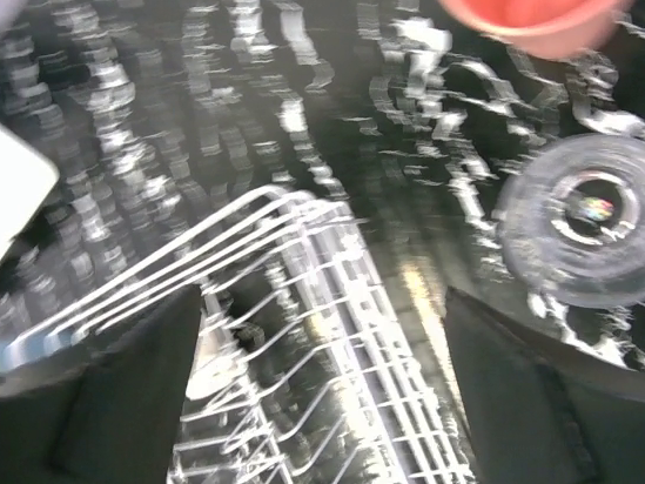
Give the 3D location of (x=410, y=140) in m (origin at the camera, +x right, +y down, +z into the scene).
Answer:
(0.067, -0.077, 0.349)

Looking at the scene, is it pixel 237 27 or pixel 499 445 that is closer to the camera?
pixel 499 445

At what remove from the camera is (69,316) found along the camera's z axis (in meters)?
0.628

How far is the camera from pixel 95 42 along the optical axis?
1.717ft

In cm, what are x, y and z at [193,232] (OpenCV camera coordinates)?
(-13.5, -1.1, 48.3)

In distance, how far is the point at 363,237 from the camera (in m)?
0.382

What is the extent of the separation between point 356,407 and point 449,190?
8.12 inches

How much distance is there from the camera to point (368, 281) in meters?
0.384

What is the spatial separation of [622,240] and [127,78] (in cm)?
49.3

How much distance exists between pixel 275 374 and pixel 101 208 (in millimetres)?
300

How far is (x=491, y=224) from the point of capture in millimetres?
328

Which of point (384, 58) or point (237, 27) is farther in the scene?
point (237, 27)

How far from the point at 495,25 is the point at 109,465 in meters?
0.205

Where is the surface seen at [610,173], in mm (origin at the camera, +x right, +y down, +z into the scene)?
(181, -43, 285)

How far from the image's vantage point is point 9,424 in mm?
61

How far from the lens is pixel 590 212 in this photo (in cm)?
29.4

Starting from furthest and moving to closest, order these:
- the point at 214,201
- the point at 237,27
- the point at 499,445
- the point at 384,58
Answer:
the point at 214,201, the point at 237,27, the point at 384,58, the point at 499,445

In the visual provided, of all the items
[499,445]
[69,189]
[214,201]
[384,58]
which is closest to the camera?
[499,445]

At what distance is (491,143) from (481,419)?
0.813ft

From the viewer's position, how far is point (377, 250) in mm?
377

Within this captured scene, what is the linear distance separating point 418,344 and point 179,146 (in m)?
0.309

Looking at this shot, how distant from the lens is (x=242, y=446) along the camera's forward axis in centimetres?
49.0

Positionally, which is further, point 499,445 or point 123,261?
point 123,261
